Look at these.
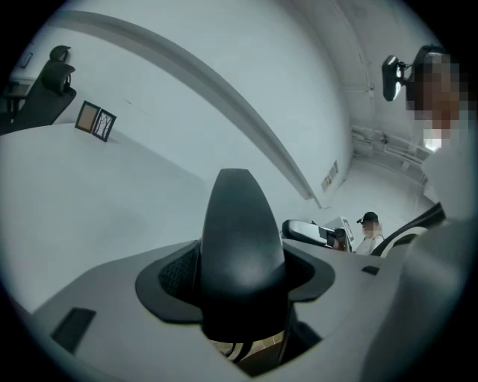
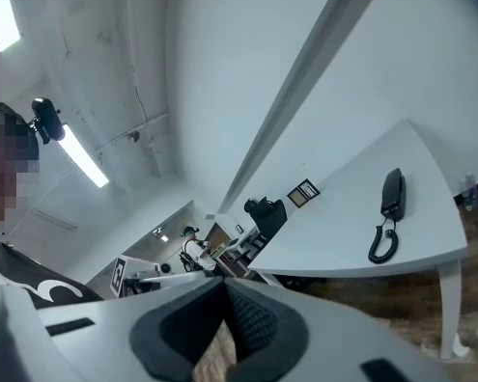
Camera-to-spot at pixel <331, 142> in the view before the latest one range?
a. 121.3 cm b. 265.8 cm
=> a. 121.3 cm
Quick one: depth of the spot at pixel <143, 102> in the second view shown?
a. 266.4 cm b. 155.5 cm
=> b. 155.5 cm
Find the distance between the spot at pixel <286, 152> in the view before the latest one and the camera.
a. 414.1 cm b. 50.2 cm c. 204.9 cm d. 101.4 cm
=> d. 101.4 cm
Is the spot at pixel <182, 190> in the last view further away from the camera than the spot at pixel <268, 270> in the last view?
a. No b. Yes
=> b. Yes
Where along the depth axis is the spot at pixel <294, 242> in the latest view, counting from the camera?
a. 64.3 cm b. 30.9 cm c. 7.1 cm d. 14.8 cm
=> a. 64.3 cm
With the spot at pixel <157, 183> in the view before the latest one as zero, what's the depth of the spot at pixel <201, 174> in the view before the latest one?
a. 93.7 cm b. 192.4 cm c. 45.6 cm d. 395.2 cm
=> c. 45.6 cm
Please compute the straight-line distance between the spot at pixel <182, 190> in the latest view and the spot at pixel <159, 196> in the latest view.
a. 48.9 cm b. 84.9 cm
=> a. 48.9 cm
